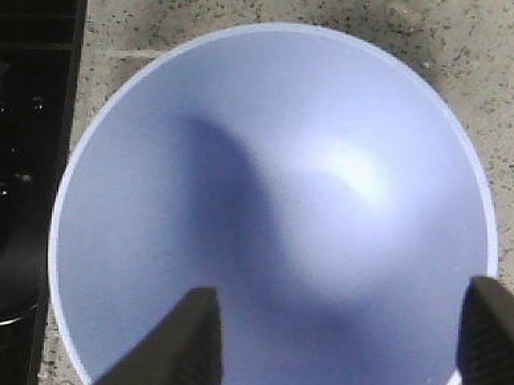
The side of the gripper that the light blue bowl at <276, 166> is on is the left.
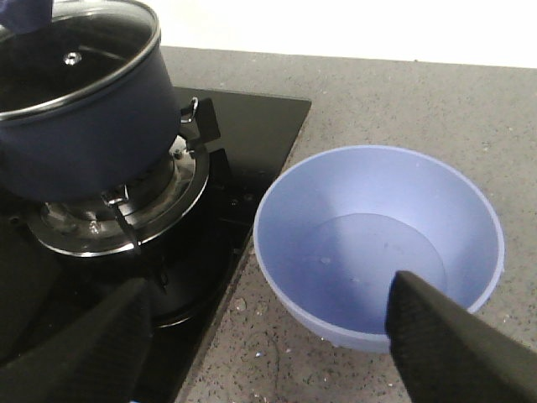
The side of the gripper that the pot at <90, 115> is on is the left.
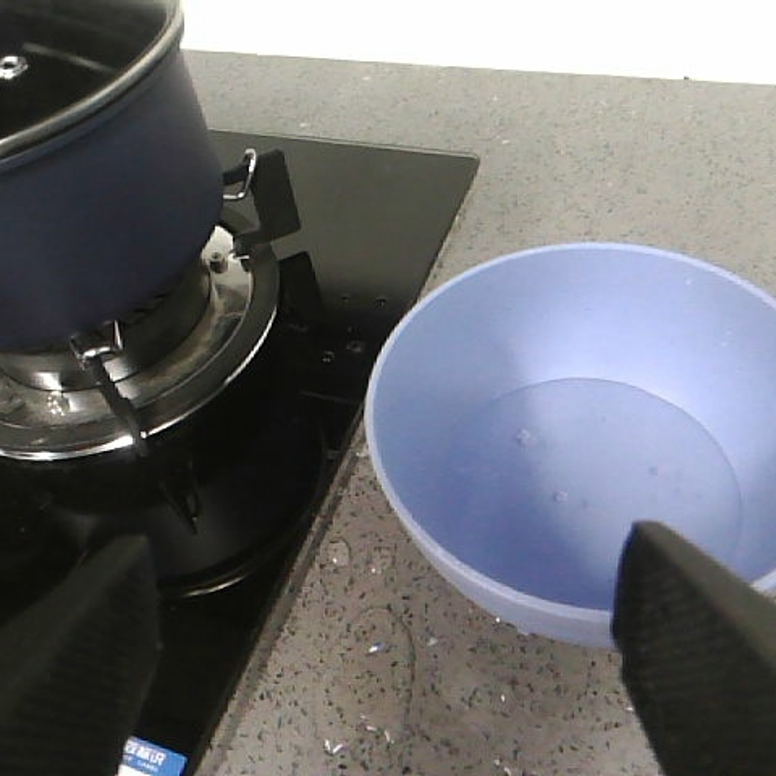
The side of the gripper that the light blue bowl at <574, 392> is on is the right.
